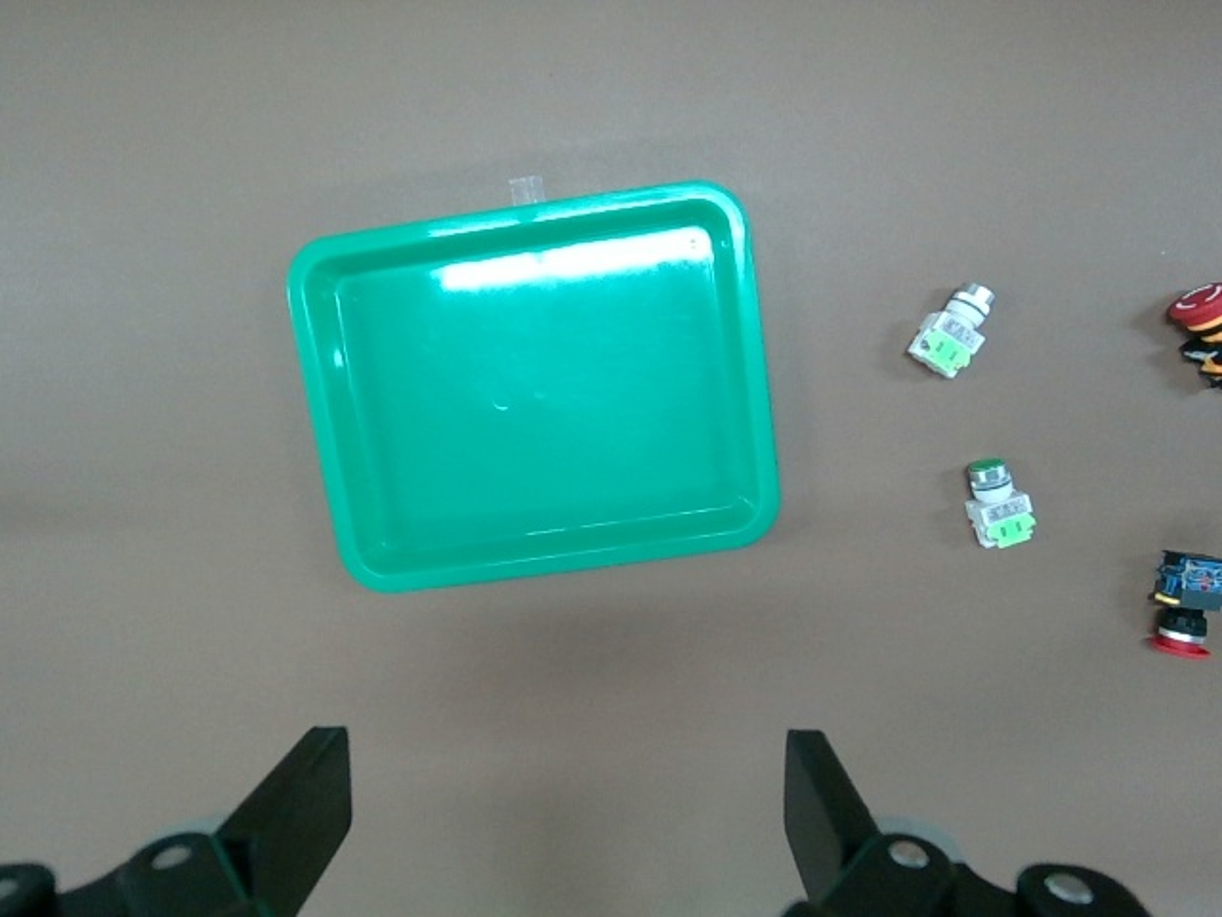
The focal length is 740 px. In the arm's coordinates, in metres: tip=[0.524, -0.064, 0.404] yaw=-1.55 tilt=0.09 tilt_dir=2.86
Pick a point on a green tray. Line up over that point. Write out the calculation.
Green tray: pixel (535, 383)
Spot straight below the gripper: (618, 453)
Gap right in the image ≈ -0.062 m
Gap up in the image ≈ 0.055 m
Image right, in the arm's axes = (cos(yaw), sin(yaw)) = (cos(-1.55), sin(-1.55)) = (0.021, -1.000)
Image up, in the arm's axes = (-sin(yaw), cos(yaw)) = (1.000, 0.021)
Move = gap right · image right + gap up · image up = -0.062 · (0.021, -1.000) + 0.055 · (1.000, 0.021) = (0.054, 0.063) m
Target = tip + move = (0.524, -0.064) + (0.054, 0.063) = (0.578, -0.001) m
Length of the move = √(0.054² + 0.063²) = 0.083 m
Lined up already (within 0.02 m)? 0.083 ≥ 0.02, so no
